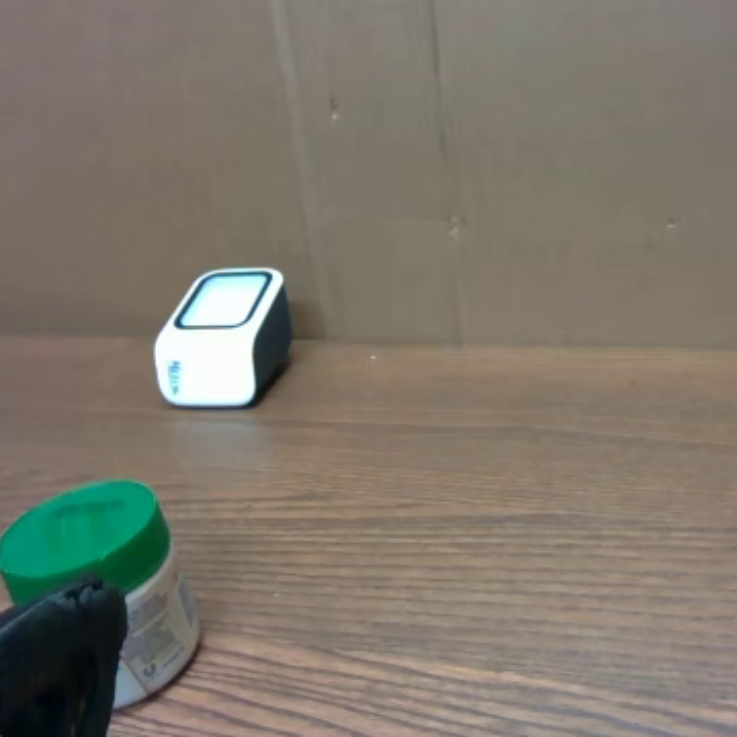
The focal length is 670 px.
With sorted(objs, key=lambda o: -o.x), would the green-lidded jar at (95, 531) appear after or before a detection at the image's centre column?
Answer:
after
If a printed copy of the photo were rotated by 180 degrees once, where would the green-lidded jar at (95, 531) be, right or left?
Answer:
right
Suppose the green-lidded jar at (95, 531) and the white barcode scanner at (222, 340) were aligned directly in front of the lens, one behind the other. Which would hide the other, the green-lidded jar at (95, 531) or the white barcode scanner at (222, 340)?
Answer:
the green-lidded jar
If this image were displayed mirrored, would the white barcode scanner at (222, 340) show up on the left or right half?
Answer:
right
